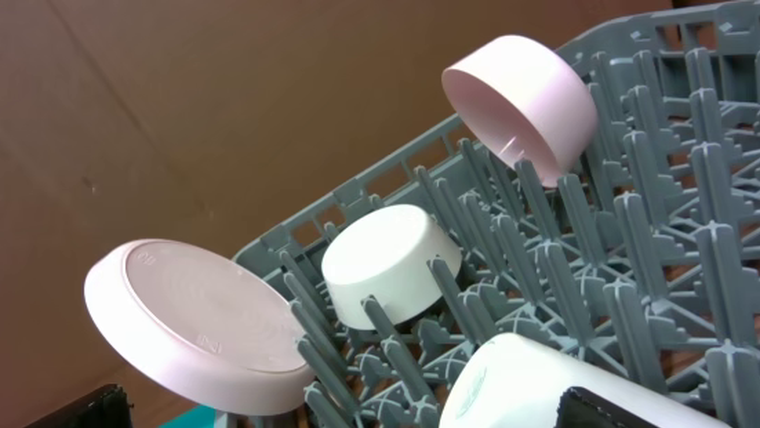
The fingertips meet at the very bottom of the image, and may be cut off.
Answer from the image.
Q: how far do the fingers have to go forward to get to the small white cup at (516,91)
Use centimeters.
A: The small white cup at (516,91) is 22.3 centimeters ahead.
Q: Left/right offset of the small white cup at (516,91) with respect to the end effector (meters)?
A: For the small white cup at (516,91): 0.108 meters to the right.
